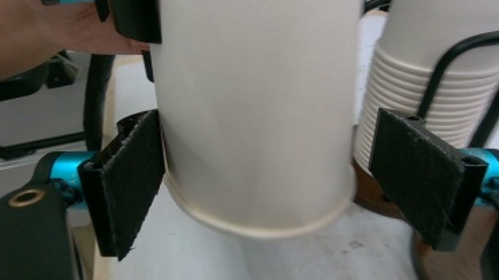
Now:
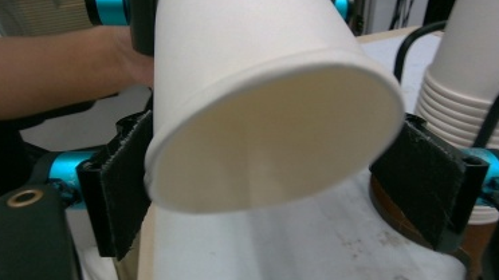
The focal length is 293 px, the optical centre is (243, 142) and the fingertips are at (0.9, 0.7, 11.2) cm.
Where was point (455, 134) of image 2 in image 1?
[402, 103]
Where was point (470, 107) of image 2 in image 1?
[413, 76]
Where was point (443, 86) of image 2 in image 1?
[391, 57]
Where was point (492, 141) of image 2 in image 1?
[432, 108]
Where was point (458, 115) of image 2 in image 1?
[404, 85]
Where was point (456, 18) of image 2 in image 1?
out of view
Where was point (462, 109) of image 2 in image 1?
[407, 78]
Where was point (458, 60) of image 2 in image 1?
[403, 31]
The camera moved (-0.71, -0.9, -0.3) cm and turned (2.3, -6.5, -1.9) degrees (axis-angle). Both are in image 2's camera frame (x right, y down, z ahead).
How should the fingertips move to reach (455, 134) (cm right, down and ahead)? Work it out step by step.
Match in image 1: (402, 103)
Lens distortion: small
With the camera's turn undone = (402, 103) rotated by (-2.3, 6.5, 1.9) degrees = (448, 119)
Disparity in y = 119 - 134 = -15 px
Pixels from centre = 119 - 142 = -23 px
Depth = (focal length × move down - pixels from centre × move ahead) / disparity = (293 × (-0.9) - (-23) × (-0.3)) / (-15) = (-263.7 - 6.9) / (-15) = -270.6 / (-15) = 18.0 cm
Right of the camera = (x - centre x) × depth / focal length = (455 - 243) × 18.0 / 293 = 13.0 cm
Down from the camera = (y - centre y) × depth / focal length = (134 - 142) × 18.0 / 293 = -0.5 cm
Offset = (right, down, depth) - fingertips = (13.0, -0.5, 18.0) - (0.9, 0.7, 11.2) = (12.1, -1.2, 6.8) cm
Would the fingertips close on that exact spot? no
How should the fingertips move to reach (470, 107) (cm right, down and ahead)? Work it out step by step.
Match in image 1: (413, 76)
Lens distortion: small
With the camera's turn undone = (413, 76) rotated by (-2.3, 6.5, 1.9) degrees = (461, 90)
Disparity in y = 90 - 107 = -17 px
Pixels from centre = 90 - 142 = -52 px
Depth = (focal length × move down - pixels from centre × move ahead) / disparity = (293 × (-0.9) - (-52) × (-0.3)) / (-17) = (-263.7 - 15.6) / (-17) = -279.3 / (-17) = 16.4 cm
Right of the camera = (x - centre x) × depth / focal length = (470 - 243) × 16.4 / 293 = 12.7 cm
Down from the camera = (y - centre y) × depth / focal length = (107 - 142) × 16.4 / 293 = -2.0 cm
Offset = (right, down, depth) - fingertips = (12.7, -2.0, 16.4) - (0.9, 0.7, 11.2) = (11.8, -2.7, 5.2) cm
Would the fingertips close on that exact spot? no
